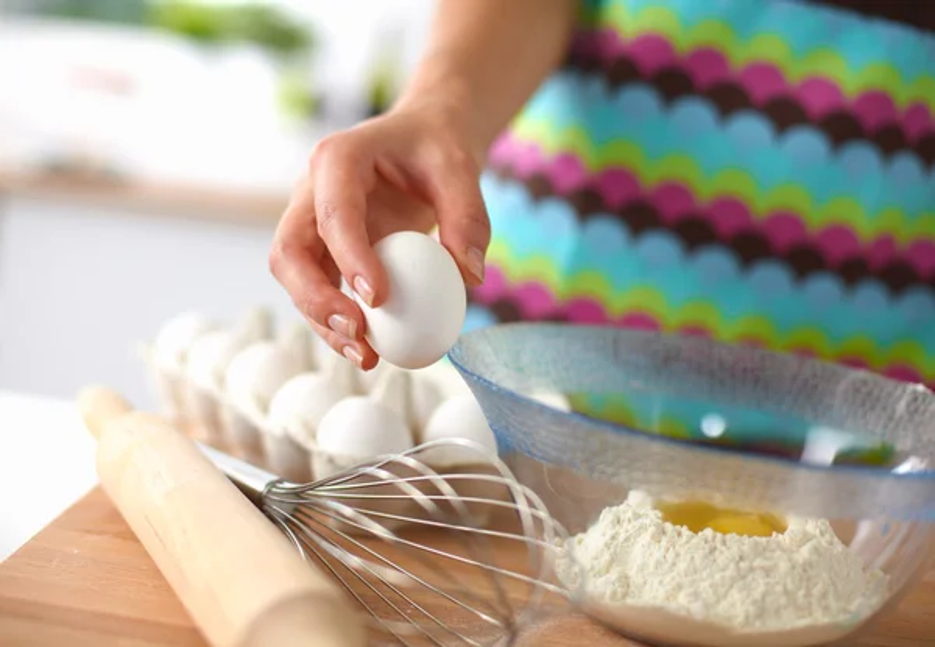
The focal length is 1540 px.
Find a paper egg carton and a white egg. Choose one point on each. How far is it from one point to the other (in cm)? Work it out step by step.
Paper egg carton: at (304, 398), depth ≈ 75.2 cm
White egg: at (416, 301), depth ≈ 66.3 cm
Difference across the image ≈ 7.4 cm
Depth difference = 75.2 - 66.3 = 8.9 cm
Straight-line distance = sqrt(difference across the image^2 + depth difference^2) = sqrt(7.4^2 + 8.9^2) = 11.6 cm
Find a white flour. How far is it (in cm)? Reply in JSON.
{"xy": [722, 571], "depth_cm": 61.0}
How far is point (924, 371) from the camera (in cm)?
97.8
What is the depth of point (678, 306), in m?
0.991
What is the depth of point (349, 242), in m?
0.655
